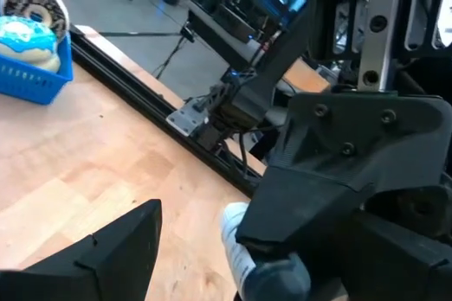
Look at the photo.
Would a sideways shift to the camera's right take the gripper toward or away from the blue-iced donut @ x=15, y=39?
away from

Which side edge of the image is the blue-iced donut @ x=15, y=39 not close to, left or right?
right

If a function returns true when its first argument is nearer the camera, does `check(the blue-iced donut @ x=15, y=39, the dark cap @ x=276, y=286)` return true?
no

